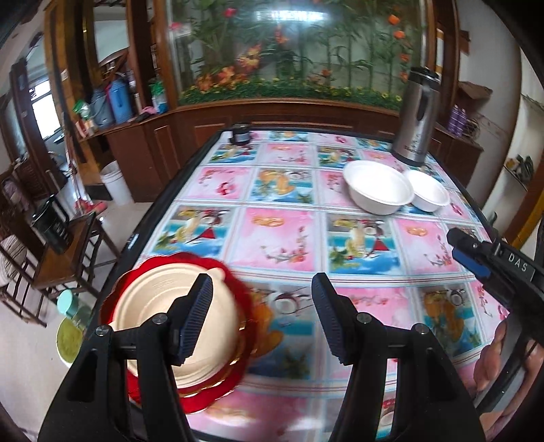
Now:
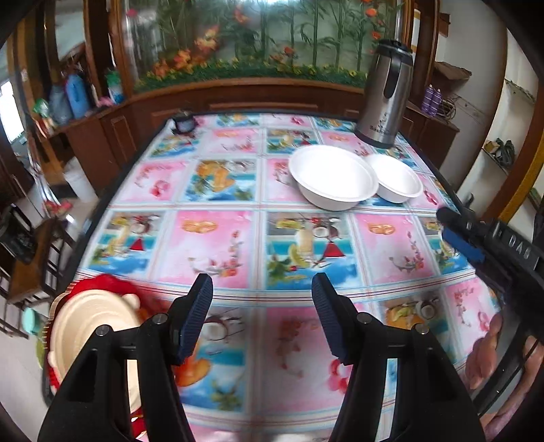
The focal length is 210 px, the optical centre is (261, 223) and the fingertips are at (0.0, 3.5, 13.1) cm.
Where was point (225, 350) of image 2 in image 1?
[296, 322]
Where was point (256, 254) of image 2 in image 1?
[319, 245]
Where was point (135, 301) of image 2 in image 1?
[220, 274]
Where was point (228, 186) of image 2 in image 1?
[290, 191]
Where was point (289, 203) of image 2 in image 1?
[343, 207]
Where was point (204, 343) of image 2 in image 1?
[276, 317]
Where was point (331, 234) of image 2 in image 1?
[378, 233]
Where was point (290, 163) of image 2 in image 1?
[344, 174]
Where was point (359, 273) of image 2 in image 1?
[401, 264]
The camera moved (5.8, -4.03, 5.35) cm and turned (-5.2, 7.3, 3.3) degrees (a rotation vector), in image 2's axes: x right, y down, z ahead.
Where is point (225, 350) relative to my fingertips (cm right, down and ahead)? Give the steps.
Same point in image 1: (296, 322)
Lens distortion: too large to triangulate
Estimated depth ≈ 19.7 cm
Right of the camera ≈ -3.9 cm
Down from the camera ≈ 13.9 cm
From the fingertips = (right, down, depth) - fingertips = (-3.9, 13.9, 19.7) - (0.0, 3.5, 13.1) = (-3.9, 10.4, 6.6) cm
Between the fingers? no
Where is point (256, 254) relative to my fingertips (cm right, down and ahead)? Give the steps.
Same point in image 1: (319, 245)
Lens distortion: too large to triangulate
Estimated depth ≈ 27.8 cm
Right of the camera = (x - centre x) * depth / focal length = (256 - 261) * 27.8 / 210 = -0.7 cm
Down from the camera = (y - centre y) * depth / focal length = (254 - 223) * 27.8 / 210 = 4.1 cm
From the fingertips = (right, down, depth) - fingertips = (-0.7, 4.1, 27.8) - (0.0, 3.5, 13.1) = (-0.7, 0.6, 14.7) cm
Between the fingers? no
